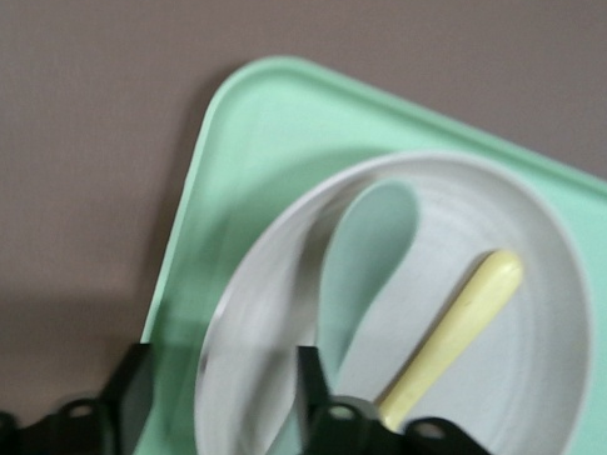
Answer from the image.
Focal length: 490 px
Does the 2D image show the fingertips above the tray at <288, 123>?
No.
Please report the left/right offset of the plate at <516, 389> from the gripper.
Maybe 13.4 cm to the right.
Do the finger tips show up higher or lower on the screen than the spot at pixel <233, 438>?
The finger tips are higher in the image.
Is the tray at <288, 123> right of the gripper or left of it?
Pretty sure it's right.
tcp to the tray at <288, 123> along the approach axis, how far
Around 5.0 cm to go.
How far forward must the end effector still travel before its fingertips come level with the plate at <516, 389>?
Around 6.0 cm forward.
